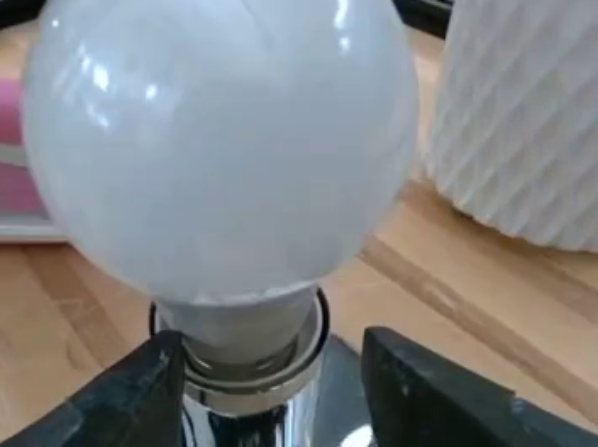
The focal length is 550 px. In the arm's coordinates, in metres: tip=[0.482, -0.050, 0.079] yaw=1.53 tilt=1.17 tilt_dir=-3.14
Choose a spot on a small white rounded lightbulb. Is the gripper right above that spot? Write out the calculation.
Small white rounded lightbulb: pixel (221, 124)
Where the gripper would land: (284, 356)
Offset right in the image ≈ -0.006 m
Offset up in the image ≈ -0.012 m (measured parallel to the ground, though from here the point appears above the landing spot)
Image right, in the arm's axes = (cos(yaw), sin(yaw)) = (cos(1.53), sin(1.53)) = (0.041, 0.999)
Image up, in the arm's axes = (-sin(yaw), cos(yaw)) = (-0.999, 0.041)
Move = offset right × image right + offset up × image up = -0.006 × (0.041, 0.999) + (-0.012) × (-0.999, 0.041) = (0.012, -0.006) m
Target = tip + move = (0.482, -0.050) + (0.012, -0.006) = (0.494, -0.056) m
Length of the move = √(0.012² + (-0.006)²) = 0.013 m
Lined up (within 0.02 m)? 0.013 < 0.02, so yes
